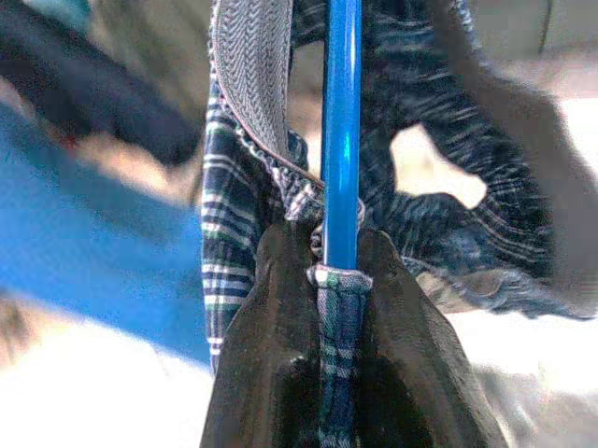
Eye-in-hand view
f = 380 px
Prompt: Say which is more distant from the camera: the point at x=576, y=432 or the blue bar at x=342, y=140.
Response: I think the point at x=576, y=432.

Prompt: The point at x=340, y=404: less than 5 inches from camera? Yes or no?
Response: yes

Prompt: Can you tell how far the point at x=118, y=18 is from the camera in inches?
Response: Maybe 35.3 inches.

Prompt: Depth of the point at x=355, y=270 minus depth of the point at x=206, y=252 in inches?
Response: -2.1 inches, approximately.

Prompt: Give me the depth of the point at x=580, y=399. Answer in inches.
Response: Maybe 22.9 inches.

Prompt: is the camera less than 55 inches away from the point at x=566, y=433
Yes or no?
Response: yes

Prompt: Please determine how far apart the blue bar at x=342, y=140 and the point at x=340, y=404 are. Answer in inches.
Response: Just about 1.9 inches.

